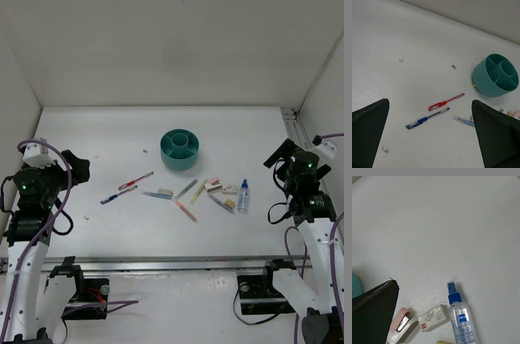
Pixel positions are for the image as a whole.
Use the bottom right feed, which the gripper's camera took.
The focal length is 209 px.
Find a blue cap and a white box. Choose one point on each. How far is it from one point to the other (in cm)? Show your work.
Blue cap: pixel (455, 297), depth ≈ 37.2 cm
White box: pixel (433, 317), depth ≈ 38.2 cm
Difference across the image ≈ 5.6 cm
Depth difference = 38.2 - 37.2 = 1.0 cm
Total distance = √(difference across the image² + depth difference²) = √(5.6² + 1.0²) = 5.7 cm
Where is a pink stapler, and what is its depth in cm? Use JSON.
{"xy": [401, 325], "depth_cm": 39.2}
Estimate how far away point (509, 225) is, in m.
0.40
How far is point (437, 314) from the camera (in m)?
0.38
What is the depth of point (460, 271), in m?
0.41
